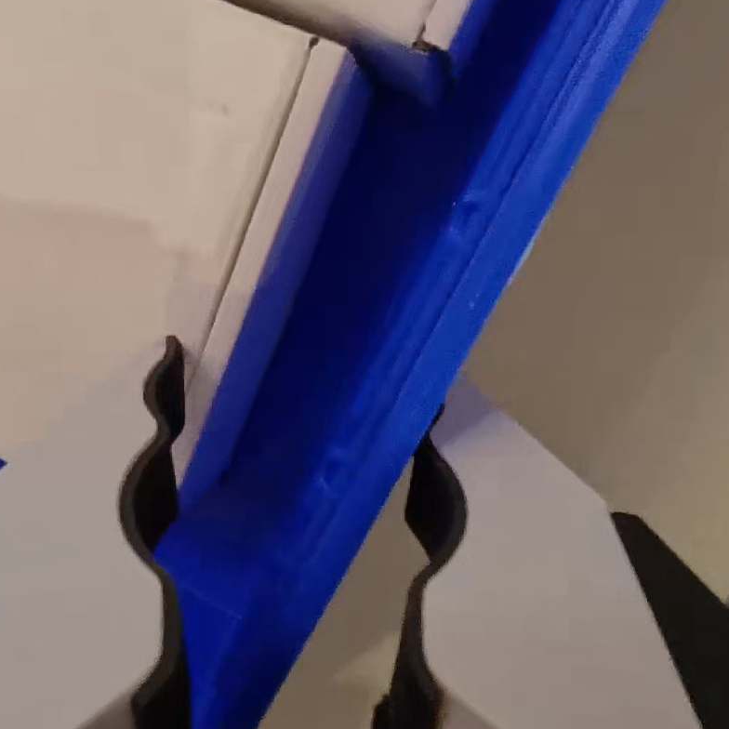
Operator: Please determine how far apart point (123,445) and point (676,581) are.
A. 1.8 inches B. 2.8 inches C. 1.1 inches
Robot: B
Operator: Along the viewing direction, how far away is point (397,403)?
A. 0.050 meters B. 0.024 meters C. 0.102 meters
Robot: C
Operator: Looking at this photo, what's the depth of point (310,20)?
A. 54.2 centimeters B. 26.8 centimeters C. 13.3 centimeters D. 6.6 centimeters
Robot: C
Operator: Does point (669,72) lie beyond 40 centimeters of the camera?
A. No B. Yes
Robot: A
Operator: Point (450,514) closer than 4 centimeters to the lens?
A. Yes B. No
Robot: B
